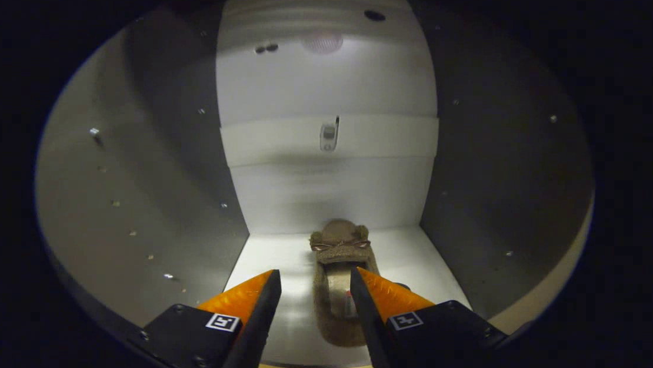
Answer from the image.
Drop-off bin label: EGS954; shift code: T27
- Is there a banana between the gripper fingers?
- No, there's no banana there.
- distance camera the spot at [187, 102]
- 16.9 centimetres.
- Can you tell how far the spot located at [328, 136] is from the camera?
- 27.2 centimetres.
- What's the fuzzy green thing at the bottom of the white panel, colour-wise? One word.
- Brown
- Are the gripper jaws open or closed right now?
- Open
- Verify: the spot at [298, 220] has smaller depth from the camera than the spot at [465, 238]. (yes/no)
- No.
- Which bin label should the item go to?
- EGS954
